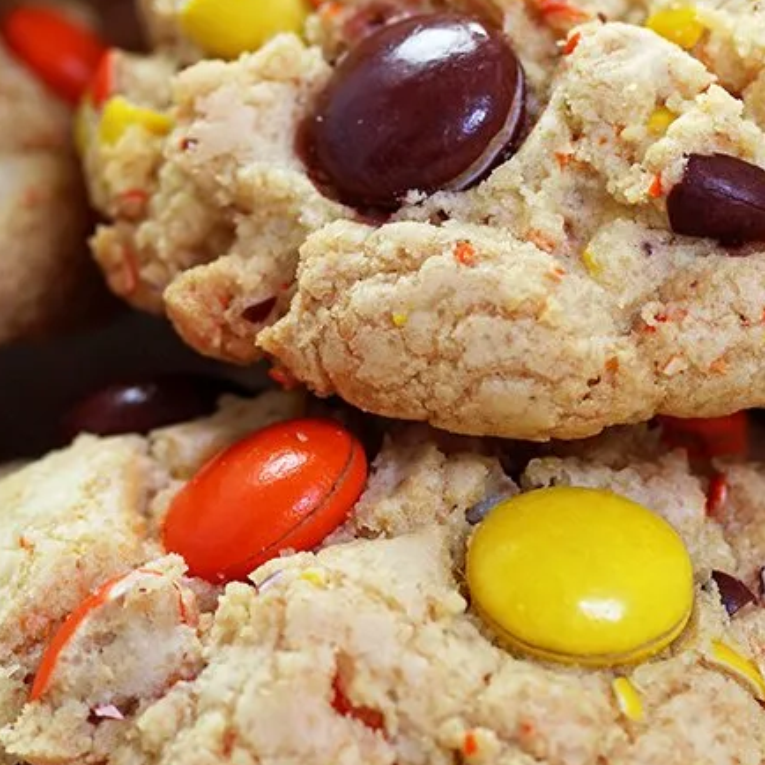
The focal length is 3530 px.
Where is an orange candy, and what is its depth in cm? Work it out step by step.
Location: (265, 497)
Edges: (166, 549), (360, 445)
Size in the image = √((360 − 166)² + (549 − 445)²) = 220 px
Real size ≈ 1.4 cm
Depth = focal length × real size ÷ size in the image = 3530 × 1.4 ÷ 220 = 22.5 cm
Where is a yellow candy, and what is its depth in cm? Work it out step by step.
Location: (580, 577)
Edges: (469, 554), (691, 600)
Size in the image = √((691 − 469)² + (600 − 554)²) = 227 px
Real size ≈ 1.4 cm
Depth = focal length × real size ÷ size in the image = 3530 × 1.4 ÷ 227 = 21.8 cm
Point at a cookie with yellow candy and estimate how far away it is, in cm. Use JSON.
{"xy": [586, 129], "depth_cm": 22.6}
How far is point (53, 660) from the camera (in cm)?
22.0
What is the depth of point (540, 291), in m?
0.220
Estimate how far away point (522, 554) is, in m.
0.222
